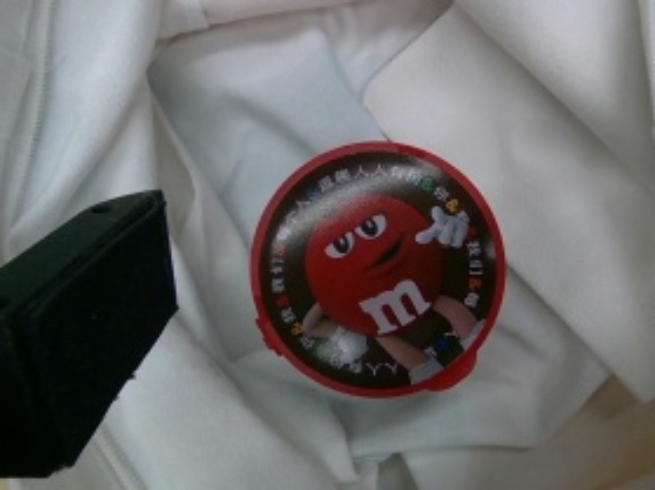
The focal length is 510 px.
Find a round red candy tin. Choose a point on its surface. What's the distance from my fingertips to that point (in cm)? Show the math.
Where the fingertips would meet: pixel (426, 218), depth ≈ 11.2 cm
Round red candy tin: pixel (379, 252), depth ≈ 12.5 cm
Forward = object depth − fingertip depth = 12.5 − 11.2 = 1.3 cm
Right of the fingertips ≈ -1.0 cm
Down from the fingertips ≈ 0.9 cm
Straight-line distance = √(forward² + right² + down²) = √(1.3² + (-1.0)² + 0.9²) = 1.9 cm
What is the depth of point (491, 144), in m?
0.199
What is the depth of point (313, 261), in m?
0.126
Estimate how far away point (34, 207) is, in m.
0.155
